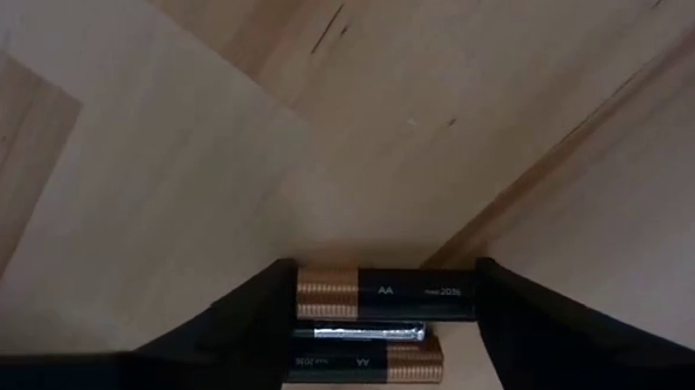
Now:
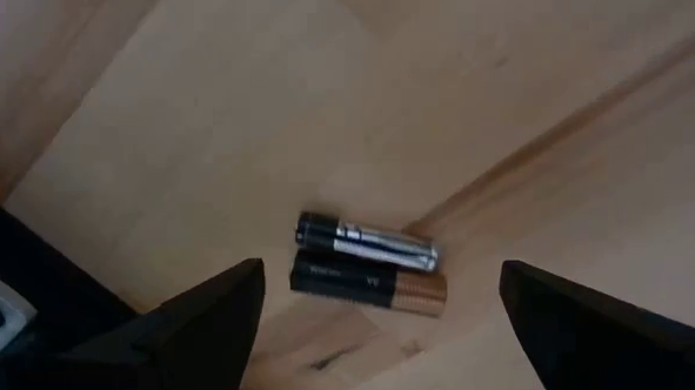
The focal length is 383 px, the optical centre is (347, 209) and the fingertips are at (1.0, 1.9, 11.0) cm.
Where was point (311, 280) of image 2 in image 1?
[299, 371]
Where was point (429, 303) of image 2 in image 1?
[426, 371]
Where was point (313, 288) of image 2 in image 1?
[303, 378]
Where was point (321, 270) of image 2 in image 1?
[307, 362]
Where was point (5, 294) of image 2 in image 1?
out of view
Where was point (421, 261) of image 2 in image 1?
[410, 333]
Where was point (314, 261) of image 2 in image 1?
[297, 352]
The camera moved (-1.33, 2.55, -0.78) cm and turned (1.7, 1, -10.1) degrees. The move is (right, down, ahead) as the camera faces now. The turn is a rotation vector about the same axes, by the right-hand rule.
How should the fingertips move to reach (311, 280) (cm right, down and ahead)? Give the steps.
Same point in image 1: (299, 371)
Lens distortion: small
Without the rotation = (299, 371) rotated by (-1.7, -1, 10.1) degrees = (262, 373)
Shift in y = 373 - 280 = 93 px
Pixels from centre = 373 - 209 = 164 px
Depth = (focal length * move down - pixels from centre * move ahead) / shift = (383 * 2.55 - 164 * (-0.78)) / 93 = (976.65 - (-127.92)) / 93 = 1104.57 / 93 = 11.9 cm
Right of the camera = (x - centre x) * depth / focal length = (311 - 347) * 11.9 / 383 = -1.1 cm
Down from the camera = (y - centre y) * depth / focal length = (280 - 209) * 11.9 / 383 = 2.2 cm
From the fingertips = (right, down, depth) - fingertips = (-1.1, 2.2, 11.9) - (1.0, 1.9, 11.0) = (-2.1, 0.3, 0.9) cm
If I closed now, would that point be between the fingertips? maybe
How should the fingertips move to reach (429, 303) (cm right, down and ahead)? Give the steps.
Same point in image 1: (426, 371)
Lens distortion: small
Without the rotation = (426, 371) rotated by (-1.7, -1, 10.1) degrees = (389, 395)
Shift in y = 395 - 303 = 92 px
Pixels from centre = 395 - 209 = 186 px
Depth = (focal length * move down - pixels from centre * move ahead) / shift = (383 * 2.55 - 186 * (-0.78)) / 92 = (976.65 - (-145.08)) / 92 = 1121.73 / 92 = 12.2 cm
Right of the camera = (x - centre x) * depth / focal length = (429 - 347) * 12.2 / 383 = 2.6 cm
Down from the camera = (y - centre y) * depth / focal length = (303 - 209) * 12.2 / 383 = 3.0 cm
From the fingertips = (right, down, depth) - fingertips = (2.6, 3.0, 12.2) - (1.0, 1.9, 11.0) = (1.6, 1.1, 1.2) cm
If I closed now, would that point be between the fingertips? maybe
